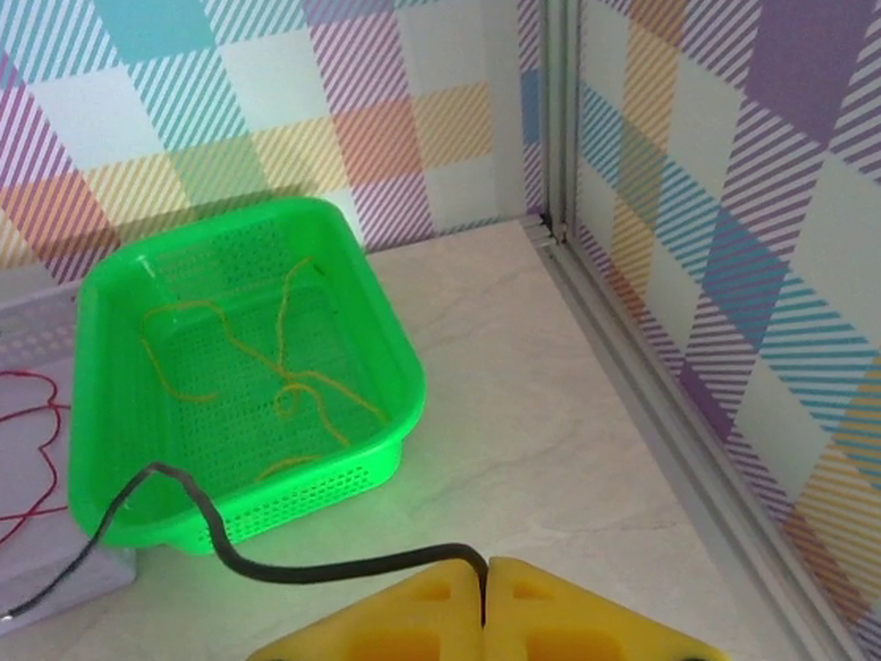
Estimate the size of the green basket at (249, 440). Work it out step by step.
Physical size: about 26.3 cm
Edge pixels: (71, 430), (397, 321)
Size in the image = sqrt((397 - 71)^2 + (430 - 321)^2) = 344 px
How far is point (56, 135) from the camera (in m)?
0.60
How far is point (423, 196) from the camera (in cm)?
75.8
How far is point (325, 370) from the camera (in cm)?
62.0
